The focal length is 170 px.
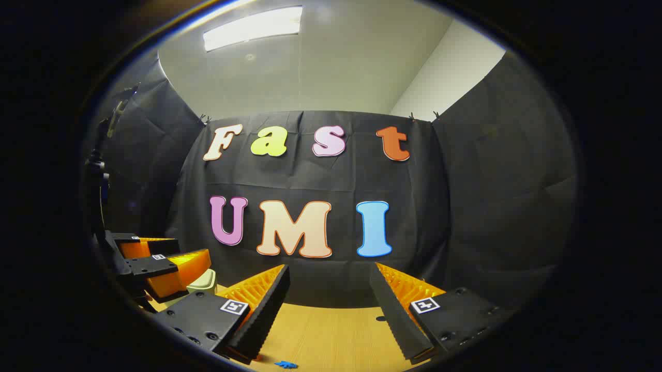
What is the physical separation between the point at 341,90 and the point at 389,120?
1795 millimetres

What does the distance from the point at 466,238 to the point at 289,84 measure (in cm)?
309.8

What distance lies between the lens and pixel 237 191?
35.34 inches

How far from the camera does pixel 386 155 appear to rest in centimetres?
101.2

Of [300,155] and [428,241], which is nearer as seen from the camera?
[428,241]

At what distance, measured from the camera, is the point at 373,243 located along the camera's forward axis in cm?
80.0

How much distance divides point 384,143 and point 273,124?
0.830 metres

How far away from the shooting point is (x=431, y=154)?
102.7cm

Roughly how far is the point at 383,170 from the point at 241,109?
311.0 centimetres

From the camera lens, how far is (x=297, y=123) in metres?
1.132

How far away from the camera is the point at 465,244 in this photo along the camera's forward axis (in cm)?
65.9

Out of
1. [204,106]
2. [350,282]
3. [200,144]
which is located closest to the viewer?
[350,282]

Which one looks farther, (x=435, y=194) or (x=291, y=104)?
(x=291, y=104)

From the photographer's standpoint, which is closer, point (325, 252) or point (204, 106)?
point (325, 252)

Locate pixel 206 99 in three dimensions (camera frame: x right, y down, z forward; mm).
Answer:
(-2400, -1987, 2017)

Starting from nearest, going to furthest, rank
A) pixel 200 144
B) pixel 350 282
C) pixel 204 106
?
pixel 350 282, pixel 200 144, pixel 204 106

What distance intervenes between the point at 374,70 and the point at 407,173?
2.243 meters

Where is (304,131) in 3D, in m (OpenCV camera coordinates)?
(-0.184, -0.476, 1.104)

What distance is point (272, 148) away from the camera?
1.032 m

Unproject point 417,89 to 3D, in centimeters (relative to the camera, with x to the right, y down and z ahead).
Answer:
(130.3, -171.6, 179.4)

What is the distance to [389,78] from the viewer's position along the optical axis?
2016mm

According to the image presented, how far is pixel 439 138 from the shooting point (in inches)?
42.48

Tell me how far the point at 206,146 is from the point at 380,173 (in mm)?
1348
